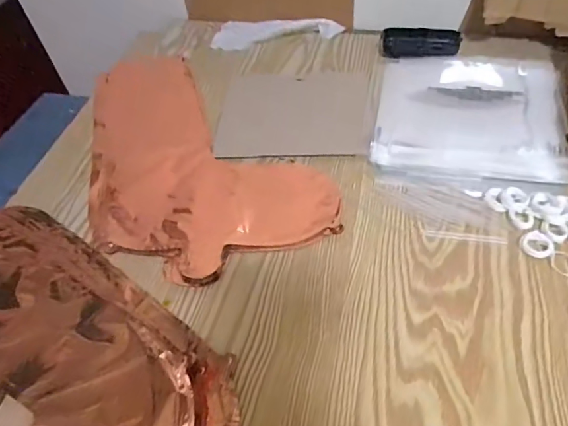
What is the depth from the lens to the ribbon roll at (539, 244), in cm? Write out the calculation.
Edges: (519, 244), (554, 244)
Actual size across the line of sight ~ 3.3 cm
Size in pixels = 554 - 519 = 35 px
Focal length ~ 460 px
Distance = focal length * actual size / size in pixels = 460 * 3.3 / 35 = 43.4 cm
